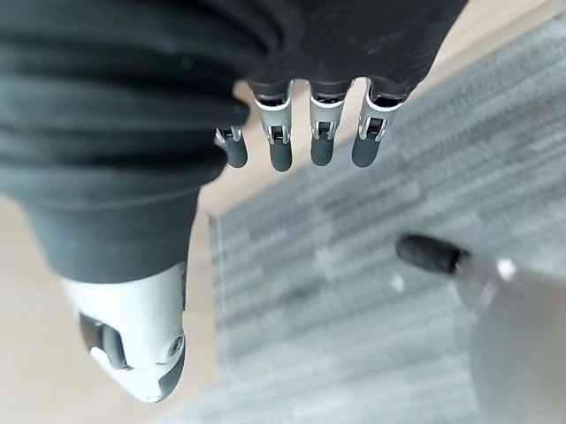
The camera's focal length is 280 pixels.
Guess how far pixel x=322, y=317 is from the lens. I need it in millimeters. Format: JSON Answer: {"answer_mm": 619}
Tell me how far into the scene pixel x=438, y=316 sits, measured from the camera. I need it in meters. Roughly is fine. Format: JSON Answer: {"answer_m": 0.53}
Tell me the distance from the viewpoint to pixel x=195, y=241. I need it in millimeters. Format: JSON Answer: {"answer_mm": 650}
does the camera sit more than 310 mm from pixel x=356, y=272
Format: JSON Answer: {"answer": true}
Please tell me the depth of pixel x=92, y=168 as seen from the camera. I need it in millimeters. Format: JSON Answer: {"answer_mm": 45}
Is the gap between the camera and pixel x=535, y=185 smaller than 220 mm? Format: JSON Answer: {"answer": false}
